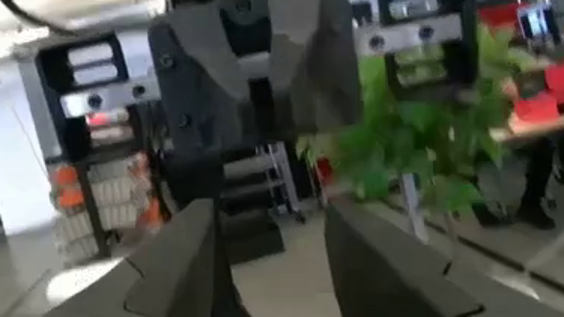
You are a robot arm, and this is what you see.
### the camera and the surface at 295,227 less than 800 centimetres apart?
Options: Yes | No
Yes

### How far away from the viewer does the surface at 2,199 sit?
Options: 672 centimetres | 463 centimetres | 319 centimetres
463 centimetres

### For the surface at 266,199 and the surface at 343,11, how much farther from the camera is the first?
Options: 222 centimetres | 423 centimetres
423 centimetres

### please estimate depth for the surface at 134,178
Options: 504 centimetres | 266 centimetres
266 centimetres

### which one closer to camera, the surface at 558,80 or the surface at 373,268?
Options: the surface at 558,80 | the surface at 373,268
the surface at 373,268

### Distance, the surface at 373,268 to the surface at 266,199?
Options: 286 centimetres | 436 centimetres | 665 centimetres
436 centimetres

